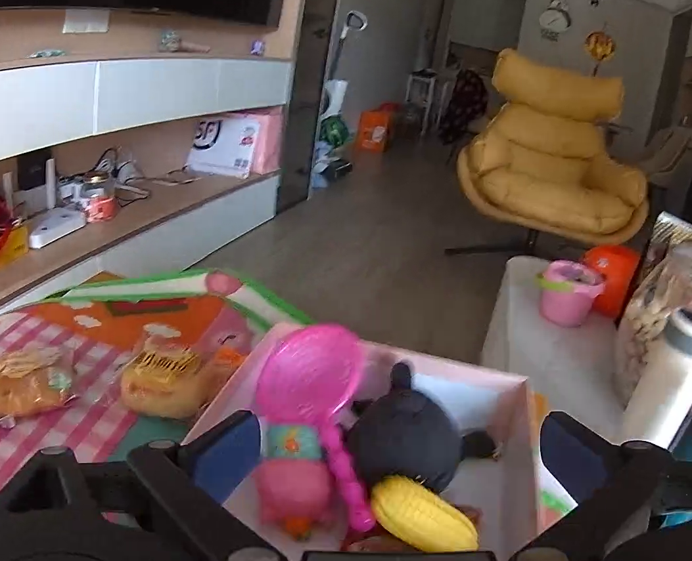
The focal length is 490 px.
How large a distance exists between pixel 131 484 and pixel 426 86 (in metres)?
5.603

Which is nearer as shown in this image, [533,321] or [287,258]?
[533,321]

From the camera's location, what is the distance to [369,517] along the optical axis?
0.241 metres

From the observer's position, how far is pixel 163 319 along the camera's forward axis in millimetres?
468

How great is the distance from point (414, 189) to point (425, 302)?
5.117 feet

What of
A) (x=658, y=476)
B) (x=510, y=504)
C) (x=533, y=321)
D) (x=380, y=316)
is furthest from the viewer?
(x=380, y=316)

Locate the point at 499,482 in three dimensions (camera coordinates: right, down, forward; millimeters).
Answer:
(108, 146, 320)

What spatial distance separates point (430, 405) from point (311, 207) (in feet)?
7.594

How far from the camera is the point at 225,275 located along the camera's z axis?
554mm

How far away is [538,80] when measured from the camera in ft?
6.641

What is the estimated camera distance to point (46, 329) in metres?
0.413

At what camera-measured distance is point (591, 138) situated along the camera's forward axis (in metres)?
2.011

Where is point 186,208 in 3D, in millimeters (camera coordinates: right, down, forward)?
(-549, -248, 1611)

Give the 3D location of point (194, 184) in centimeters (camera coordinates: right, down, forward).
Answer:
(-59.1, -37.5, 182.6)

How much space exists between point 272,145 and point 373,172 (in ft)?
4.583

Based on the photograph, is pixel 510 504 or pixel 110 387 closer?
pixel 510 504

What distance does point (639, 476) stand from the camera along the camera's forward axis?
0.233ft

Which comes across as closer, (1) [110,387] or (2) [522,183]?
(1) [110,387]

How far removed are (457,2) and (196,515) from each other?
638.6 centimetres

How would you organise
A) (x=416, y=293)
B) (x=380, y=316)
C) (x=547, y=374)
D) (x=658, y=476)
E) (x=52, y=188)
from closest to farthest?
(x=658, y=476) → (x=547, y=374) → (x=52, y=188) → (x=380, y=316) → (x=416, y=293)

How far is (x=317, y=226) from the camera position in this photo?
2.295m

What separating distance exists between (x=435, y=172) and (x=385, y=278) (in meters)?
2.057

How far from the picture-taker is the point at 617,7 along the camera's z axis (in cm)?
405.2
